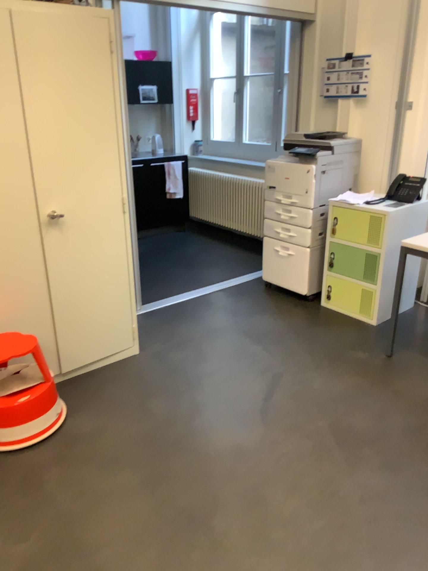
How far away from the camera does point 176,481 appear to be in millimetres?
1949

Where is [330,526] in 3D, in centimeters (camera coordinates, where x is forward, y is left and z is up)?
(174, -43, -91)

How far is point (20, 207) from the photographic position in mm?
2254

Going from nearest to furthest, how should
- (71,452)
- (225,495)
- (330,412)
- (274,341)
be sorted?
(225,495), (71,452), (330,412), (274,341)

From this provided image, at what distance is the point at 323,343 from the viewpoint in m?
3.06

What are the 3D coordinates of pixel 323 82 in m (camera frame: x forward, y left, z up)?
(3.81, -0.89, 1.59)

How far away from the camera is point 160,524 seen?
1.75 meters

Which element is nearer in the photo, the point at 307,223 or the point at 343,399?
the point at 343,399

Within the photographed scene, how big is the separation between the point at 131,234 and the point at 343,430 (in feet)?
5.13

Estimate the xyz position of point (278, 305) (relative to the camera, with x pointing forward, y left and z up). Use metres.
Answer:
(3.63, -0.51, -0.20)

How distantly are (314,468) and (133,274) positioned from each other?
4.91ft

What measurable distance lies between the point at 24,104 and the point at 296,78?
2.69m

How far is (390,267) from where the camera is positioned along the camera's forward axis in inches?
123

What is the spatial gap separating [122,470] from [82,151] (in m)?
1.53

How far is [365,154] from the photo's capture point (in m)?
3.60

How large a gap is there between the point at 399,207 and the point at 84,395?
222cm

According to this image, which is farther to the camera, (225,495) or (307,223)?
(307,223)

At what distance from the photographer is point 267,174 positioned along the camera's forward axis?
12.3ft

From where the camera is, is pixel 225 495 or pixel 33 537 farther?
pixel 225 495

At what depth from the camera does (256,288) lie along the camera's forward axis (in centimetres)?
398

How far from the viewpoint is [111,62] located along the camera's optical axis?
2.35m

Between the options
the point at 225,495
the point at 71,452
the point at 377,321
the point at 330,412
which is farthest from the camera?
the point at 377,321

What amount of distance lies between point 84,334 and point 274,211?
182 cm
